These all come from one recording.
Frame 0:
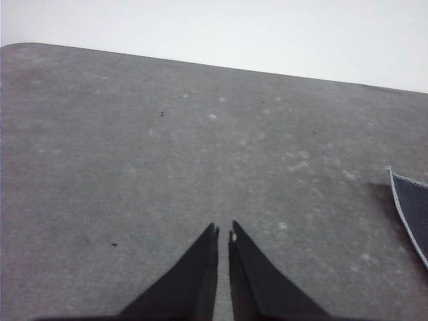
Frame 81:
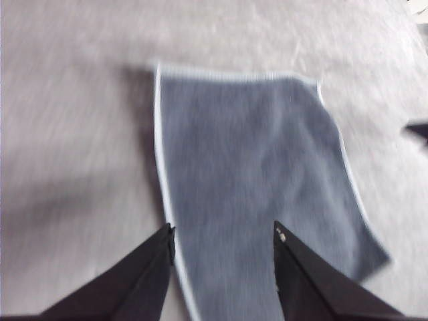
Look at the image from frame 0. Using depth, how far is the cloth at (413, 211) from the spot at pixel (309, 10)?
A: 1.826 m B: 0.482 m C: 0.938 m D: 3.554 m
B: 0.482 m
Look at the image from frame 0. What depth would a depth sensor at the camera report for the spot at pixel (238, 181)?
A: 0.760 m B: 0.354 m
B: 0.354 m
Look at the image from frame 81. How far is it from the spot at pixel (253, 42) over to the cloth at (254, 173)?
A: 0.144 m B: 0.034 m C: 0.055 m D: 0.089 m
A: 0.144 m
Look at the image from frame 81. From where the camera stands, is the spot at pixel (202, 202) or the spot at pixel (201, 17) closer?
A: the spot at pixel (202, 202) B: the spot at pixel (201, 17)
A: the spot at pixel (202, 202)
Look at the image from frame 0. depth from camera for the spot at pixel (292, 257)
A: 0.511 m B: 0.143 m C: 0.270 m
C: 0.270 m
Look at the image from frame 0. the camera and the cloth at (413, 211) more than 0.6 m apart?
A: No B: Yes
A: No
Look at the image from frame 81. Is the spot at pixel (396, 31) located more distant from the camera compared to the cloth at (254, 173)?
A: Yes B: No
A: Yes
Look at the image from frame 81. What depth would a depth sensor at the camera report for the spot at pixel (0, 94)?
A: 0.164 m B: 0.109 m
A: 0.164 m
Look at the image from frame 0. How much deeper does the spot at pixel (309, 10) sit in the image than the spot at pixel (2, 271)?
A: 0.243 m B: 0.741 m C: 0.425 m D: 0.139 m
C: 0.425 m
